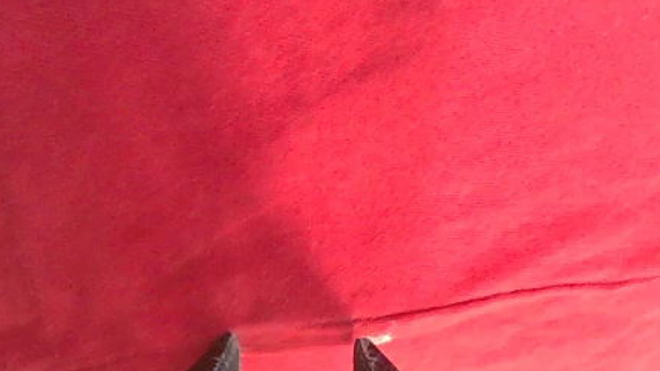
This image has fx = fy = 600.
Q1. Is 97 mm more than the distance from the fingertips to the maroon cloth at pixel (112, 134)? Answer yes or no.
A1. yes

